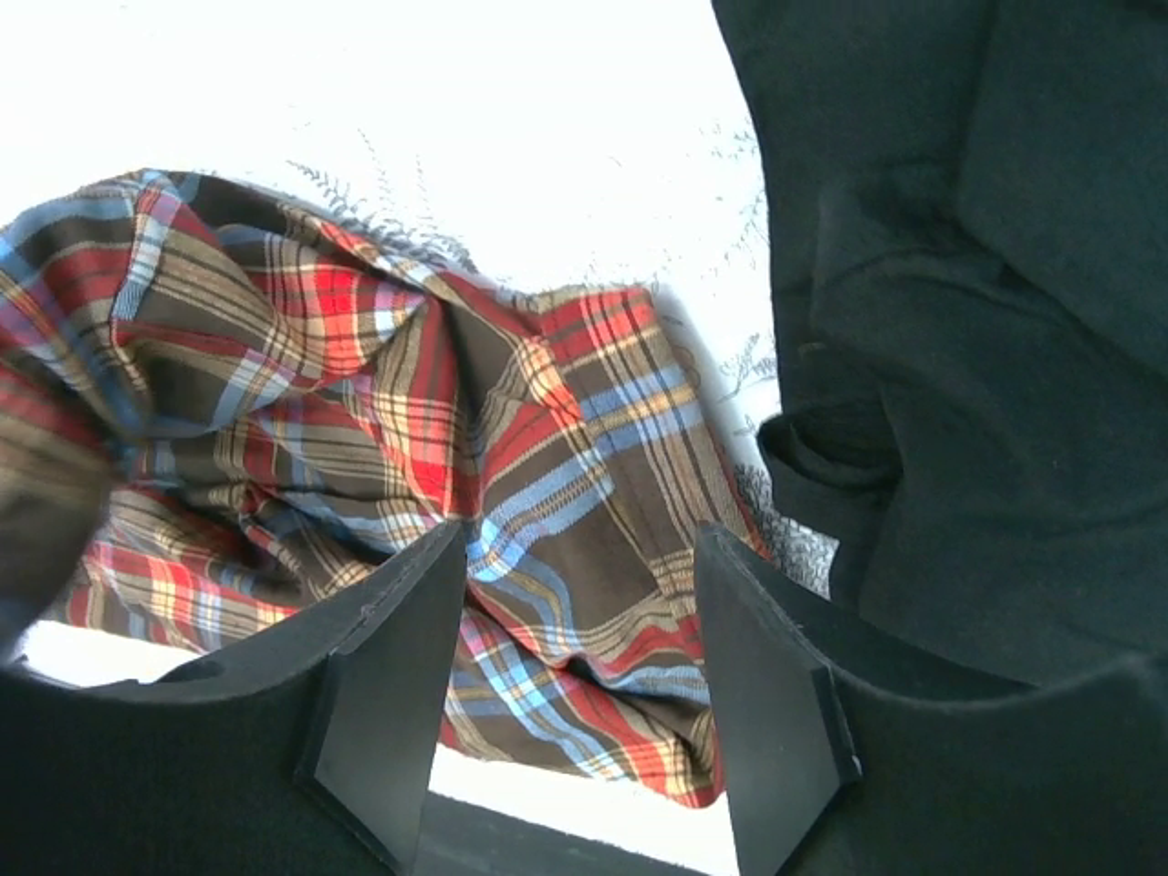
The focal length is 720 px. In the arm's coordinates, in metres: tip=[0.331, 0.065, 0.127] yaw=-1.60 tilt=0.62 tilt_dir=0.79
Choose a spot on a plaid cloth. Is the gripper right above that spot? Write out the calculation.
Plaid cloth: at (221, 320)
Spot straight below the gripper: (742, 367)
Offset right in the image ~ -0.187 m
Offset up in the image ~ 0.007 m
Image right, in the arm's axes = (cos(yaw), sin(yaw)) = (cos(-1.60), sin(-1.60)) = (-0.029, -1.000)
Image up, in the arm's axes = (-sin(yaw), cos(yaw)) = (1.000, -0.029)
Move = offset right * image right + offset up * image up = -0.187 * (-0.029, -1.000) + 0.007 * (1.000, -0.029) = (0.012, 0.187) m
Target = tip + move = (0.331, 0.065) + (0.012, 0.187) = (0.343, 0.252) m
Distance to move = sqrt(0.012**2 + 0.187**2) = 0.187 m
Lined up (within 0.02 m)? 0.187 >= 0.02, so no
